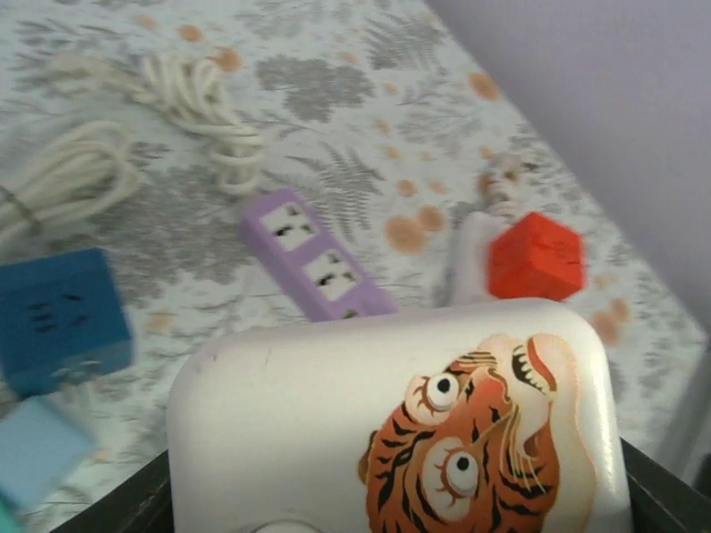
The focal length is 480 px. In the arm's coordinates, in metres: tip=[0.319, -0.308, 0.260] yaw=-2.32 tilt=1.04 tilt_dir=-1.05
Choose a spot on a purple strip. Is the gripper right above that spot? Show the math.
Purple strip: at (314, 261)
Going straight down, the gripper lands at: (402, 438)
Gap right in the picture ≈ 0.036 m (measured in the arm's xy plane; from this camera angle, the point appears left of the landing spot)
Gap up in the picture ≈ 0.170 m
Picture right, in the arm's axes = (cos(yaw), sin(yaw)) = (cos(-2.32), sin(-2.32)) = (-0.681, -0.732)
Picture up, in the arm's axes = (-sin(yaw), cos(yaw)) = (0.732, -0.681)
Move = gap right * picture right + gap up * picture up = 0.036 * (-0.681, -0.732) + 0.170 * (0.732, -0.681) = (0.100, -0.142) m
Goal = tip + move = (0.319, -0.308) + (0.100, -0.142) = (0.419, -0.450) m
Distance to move = sqrt(0.100^2 + (-0.142)^2) = 0.174 m
Lined up (within 0.02 m)? 0.174 >= 0.02, so no
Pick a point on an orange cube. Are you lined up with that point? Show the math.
Orange cube: at (537, 255)
Going straight down, the gripper lands at: (402, 438)
Gap right in the picture ≈ 0.202 m
Gap up in the picture ≈ 0.185 m
Picture right, in the arm's axes = (cos(yaw), sin(yaw)) = (cos(-2.32), sin(-2.32)) = (-0.681, -0.732)
Picture up, in the arm's axes = (-sin(yaw), cos(yaw)) = (0.732, -0.681)
Move = gap right * picture right + gap up * picture up = 0.202 * (-0.681, -0.732) + 0.185 * (0.732, -0.681) = (-0.002, -0.274) m
Goal = tip + move = (0.319, -0.308) + (-0.002, -0.274) = (0.317, -0.582) m
Distance to move = sqrt((-0.002)^2 + (-0.274)^2) = 0.274 m
Lined up (within 0.02 m)? 0.274 >= 0.02, so no
